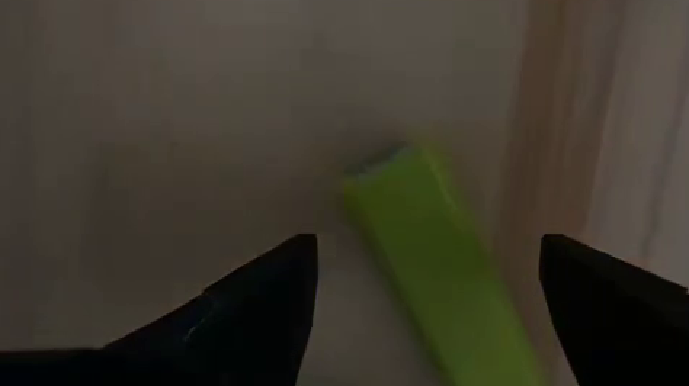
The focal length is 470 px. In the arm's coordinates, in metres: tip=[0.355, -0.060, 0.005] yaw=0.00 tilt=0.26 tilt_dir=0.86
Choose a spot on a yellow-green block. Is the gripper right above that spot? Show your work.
Yellow-green block: pixel (445, 279)
Spot straight below the gripper: (432, 252)
Gap right in the picture ≈ 0.004 m
Gap up in the picture ≈ -0.007 m
Picture right, in the arm's axes = (cos(yaw), sin(yaw)) = (cos(0.00), sin(0.00)) = (1.000, 0.000)
Picture up, in the arm's axes = (-sin(yaw), cos(yaw)) = (0.000, 1.000)
Move = gap right · picture right + gap up · picture up = 0.004 · (1.000, 0.000) + (-0.007) · (0.000, 1.000) = (0.004, -0.007) m
Target = tip + move = (0.355, -0.060) + (0.004, -0.007) = (0.359, -0.067) m
Length of the move = √(0.004² + (-0.007)²) = 0.008 m
Lined up (within 0.02 m)? 0.008 < 0.02, so yes
